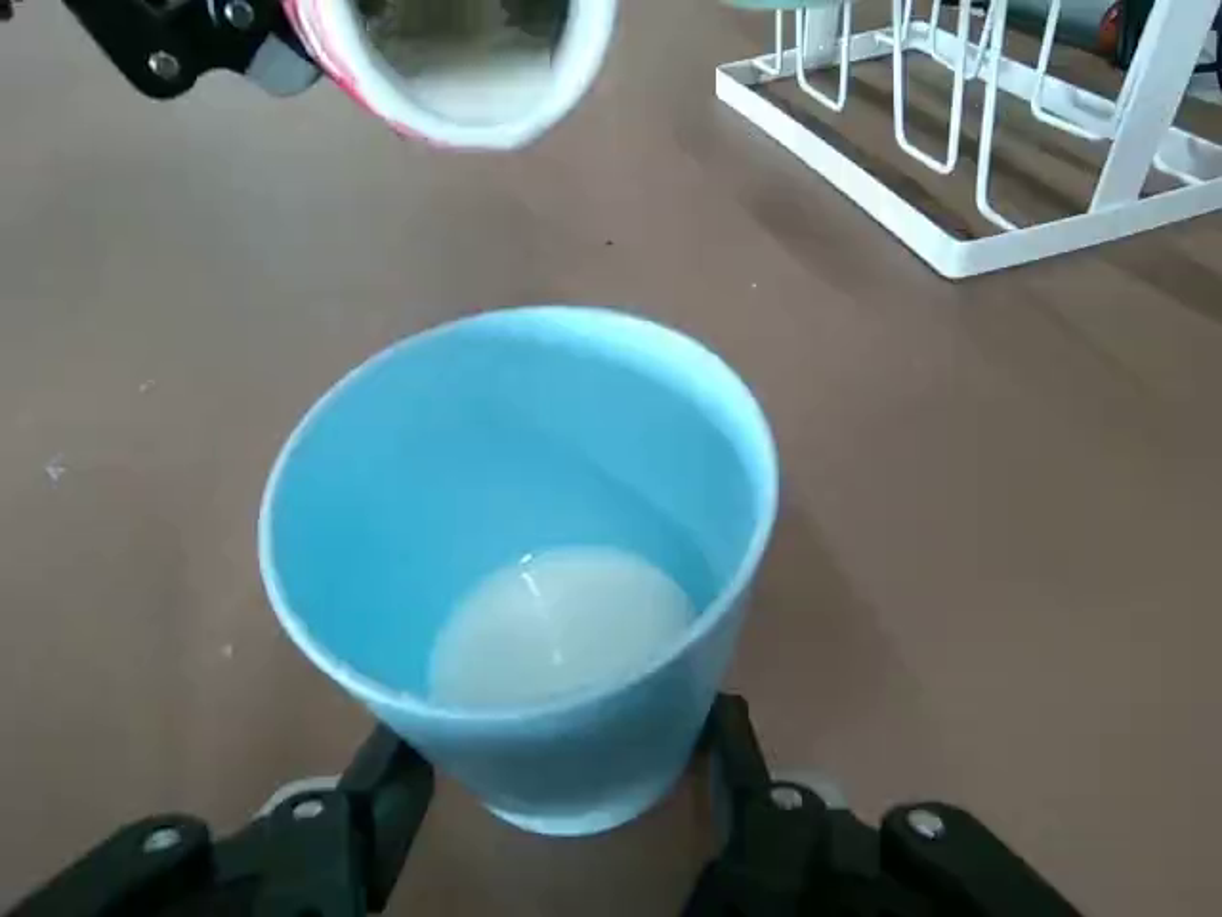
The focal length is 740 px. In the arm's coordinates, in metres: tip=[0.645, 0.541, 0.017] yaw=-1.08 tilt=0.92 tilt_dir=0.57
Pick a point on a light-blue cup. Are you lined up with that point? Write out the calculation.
Light-blue cup: at (499, 438)
Spot straight below the gripper: (573, 720)
Gap right in the picture ≈ -0.009 m
Gap up in the picture ≈ 0.033 m
Picture right, in the arm's axes = (cos(yaw), sin(yaw)) = (cos(-1.08), sin(-1.08)) = (0.471, -0.882)
Picture up, in the arm's axes = (-sin(yaw), cos(yaw)) = (0.882, 0.471)
Move = gap right * picture right + gap up * picture up = -0.009 * (0.471, -0.882) + 0.033 * (0.882, 0.471) = (0.025, 0.023) m
Target = tip + move = (0.645, 0.541) + (0.025, 0.023) = (0.670, 0.564) m
Distance to move = sqrt(0.025^2 + 0.023^2) = 0.034 m
Lined up (within 0.02 m)? 0.034 >= 0.02, so no
